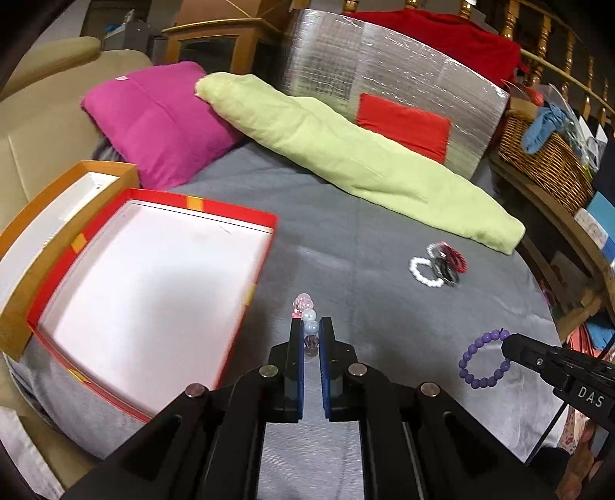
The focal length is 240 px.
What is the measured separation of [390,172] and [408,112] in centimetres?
59.3

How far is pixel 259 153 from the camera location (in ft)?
1.57

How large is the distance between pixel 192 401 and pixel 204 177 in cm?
42.4

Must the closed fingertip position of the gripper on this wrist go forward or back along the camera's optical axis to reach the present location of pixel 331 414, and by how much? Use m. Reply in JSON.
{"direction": "back", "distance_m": 0.064}

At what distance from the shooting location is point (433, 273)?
35.3 centimetres

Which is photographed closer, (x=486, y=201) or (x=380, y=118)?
(x=486, y=201)

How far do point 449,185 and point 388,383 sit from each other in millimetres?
614

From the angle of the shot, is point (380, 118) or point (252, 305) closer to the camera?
point (252, 305)

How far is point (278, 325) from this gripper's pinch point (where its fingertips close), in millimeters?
107

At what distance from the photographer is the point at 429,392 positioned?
6.4 cm

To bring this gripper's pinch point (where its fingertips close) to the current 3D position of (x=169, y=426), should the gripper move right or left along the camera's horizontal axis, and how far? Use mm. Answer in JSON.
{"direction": "left", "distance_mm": 42}

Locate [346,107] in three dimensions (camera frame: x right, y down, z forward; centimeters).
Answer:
(17.5, -68.6, 85.9)

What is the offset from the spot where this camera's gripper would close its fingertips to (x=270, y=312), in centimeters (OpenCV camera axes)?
(-3.7, 1.6, 10.7)

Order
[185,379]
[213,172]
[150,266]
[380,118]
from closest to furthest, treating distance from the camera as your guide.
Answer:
1. [185,379]
2. [150,266]
3. [213,172]
4. [380,118]

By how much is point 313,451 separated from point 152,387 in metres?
0.15

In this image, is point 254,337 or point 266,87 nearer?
point 254,337

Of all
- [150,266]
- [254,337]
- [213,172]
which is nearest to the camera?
[254,337]

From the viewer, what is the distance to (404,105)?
2.572 feet

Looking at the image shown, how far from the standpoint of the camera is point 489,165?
0.83m

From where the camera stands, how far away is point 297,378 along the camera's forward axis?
7.8 cm

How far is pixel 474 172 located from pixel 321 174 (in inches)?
38.02

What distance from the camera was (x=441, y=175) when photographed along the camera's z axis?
1.675ft

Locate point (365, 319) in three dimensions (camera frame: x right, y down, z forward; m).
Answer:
(0.067, 0.064, 0.260)

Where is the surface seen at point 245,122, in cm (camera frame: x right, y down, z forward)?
(-12.2, -28.1, 39.6)

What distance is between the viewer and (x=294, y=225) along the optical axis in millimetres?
354

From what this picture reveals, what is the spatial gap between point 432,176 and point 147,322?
0.62 meters

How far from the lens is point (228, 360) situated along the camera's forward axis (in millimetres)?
177
